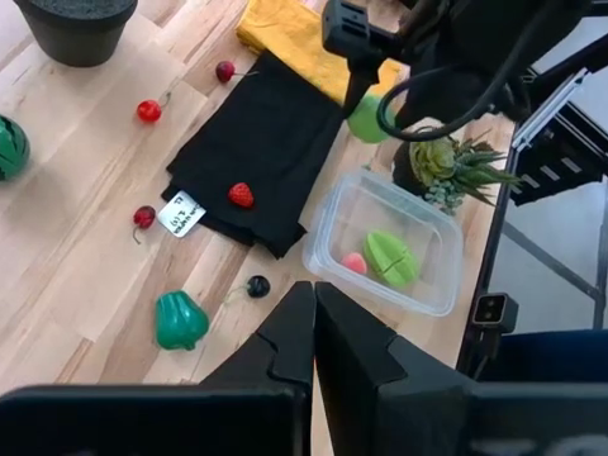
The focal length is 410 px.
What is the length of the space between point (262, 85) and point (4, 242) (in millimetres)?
336

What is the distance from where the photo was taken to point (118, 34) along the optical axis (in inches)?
16.27

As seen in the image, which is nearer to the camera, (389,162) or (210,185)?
(210,185)

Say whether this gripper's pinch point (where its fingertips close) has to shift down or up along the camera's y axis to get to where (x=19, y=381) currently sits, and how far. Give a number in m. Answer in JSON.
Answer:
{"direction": "down", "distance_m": 0.112}

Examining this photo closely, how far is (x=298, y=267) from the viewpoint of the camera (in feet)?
1.595

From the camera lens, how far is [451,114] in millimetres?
350

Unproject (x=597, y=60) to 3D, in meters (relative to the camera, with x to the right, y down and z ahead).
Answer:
(0.468, -0.268, 0.677)

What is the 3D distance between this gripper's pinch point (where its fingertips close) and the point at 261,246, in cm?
36.7

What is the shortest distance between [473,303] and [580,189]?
2173mm

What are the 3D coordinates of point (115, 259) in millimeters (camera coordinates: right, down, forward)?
(-187, 31, 397)

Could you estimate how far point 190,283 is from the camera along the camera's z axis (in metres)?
0.425

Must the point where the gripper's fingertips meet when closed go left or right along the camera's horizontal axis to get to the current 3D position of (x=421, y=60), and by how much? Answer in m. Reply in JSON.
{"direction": "right", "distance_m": 0.091}

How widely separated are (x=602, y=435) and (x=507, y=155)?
77.2 centimetres

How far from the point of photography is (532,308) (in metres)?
1.893

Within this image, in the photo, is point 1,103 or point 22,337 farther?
point 1,103

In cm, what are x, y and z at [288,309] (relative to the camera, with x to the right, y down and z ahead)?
(-0.3, 1.7, 8.6)

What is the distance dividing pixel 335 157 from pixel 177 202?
222mm

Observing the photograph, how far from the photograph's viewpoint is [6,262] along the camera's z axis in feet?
1.163

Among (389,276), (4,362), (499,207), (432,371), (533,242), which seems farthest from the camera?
(533,242)

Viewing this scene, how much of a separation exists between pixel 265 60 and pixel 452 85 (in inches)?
10.95

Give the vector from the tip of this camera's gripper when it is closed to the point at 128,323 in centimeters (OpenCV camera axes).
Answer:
(-17.5, 7.3, 27.8)

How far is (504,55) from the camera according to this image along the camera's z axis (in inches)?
11.80

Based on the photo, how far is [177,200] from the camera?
43.7 cm

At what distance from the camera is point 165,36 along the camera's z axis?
0.486 m

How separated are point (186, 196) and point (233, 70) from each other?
174mm

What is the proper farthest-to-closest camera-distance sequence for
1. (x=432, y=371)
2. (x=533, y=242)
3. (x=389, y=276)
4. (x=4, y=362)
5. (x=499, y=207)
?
(x=533, y=242), (x=499, y=207), (x=389, y=276), (x=4, y=362), (x=432, y=371)

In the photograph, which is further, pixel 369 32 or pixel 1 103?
pixel 1 103
